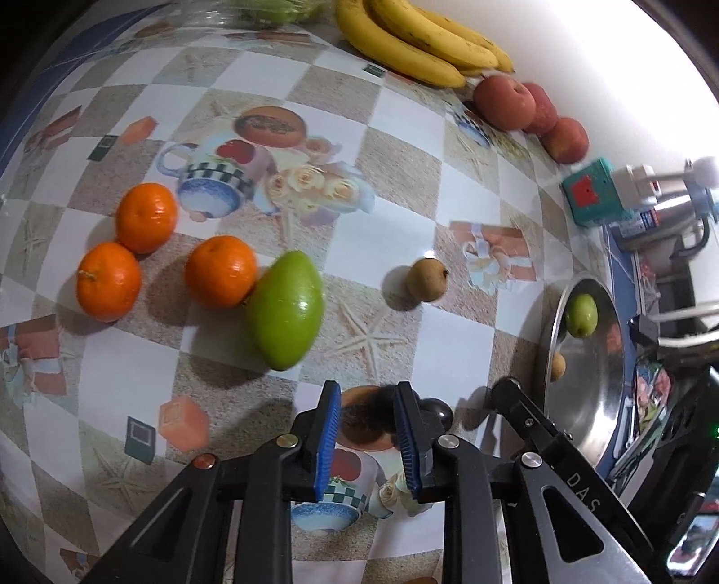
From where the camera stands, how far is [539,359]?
19.2 centimetres

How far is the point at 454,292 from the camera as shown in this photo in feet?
0.59

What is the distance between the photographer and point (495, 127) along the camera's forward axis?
9.30 inches

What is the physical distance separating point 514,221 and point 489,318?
0.10m

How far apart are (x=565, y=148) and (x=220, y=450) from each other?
1.599 feet

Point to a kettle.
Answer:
[682,202]

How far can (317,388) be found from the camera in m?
0.14

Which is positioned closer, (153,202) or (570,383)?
(153,202)

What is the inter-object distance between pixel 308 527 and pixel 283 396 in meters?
0.09

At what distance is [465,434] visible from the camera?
173mm

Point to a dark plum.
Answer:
[439, 410]

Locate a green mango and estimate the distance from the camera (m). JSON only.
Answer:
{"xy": [286, 309], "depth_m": 0.109}

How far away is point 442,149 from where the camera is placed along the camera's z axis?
0.635 feet

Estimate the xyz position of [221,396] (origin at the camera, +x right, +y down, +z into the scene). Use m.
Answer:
(-0.073, 0.041, 0.124)

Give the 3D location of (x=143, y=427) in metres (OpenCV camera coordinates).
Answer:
(-0.118, 0.060, 0.104)

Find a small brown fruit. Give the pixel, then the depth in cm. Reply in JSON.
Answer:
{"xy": [428, 285], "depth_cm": 15.0}

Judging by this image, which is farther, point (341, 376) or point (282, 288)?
point (341, 376)

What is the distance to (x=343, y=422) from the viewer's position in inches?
5.69

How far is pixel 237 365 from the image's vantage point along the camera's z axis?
0.13 metres

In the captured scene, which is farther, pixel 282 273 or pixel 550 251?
pixel 550 251

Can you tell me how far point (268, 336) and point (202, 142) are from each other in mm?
139
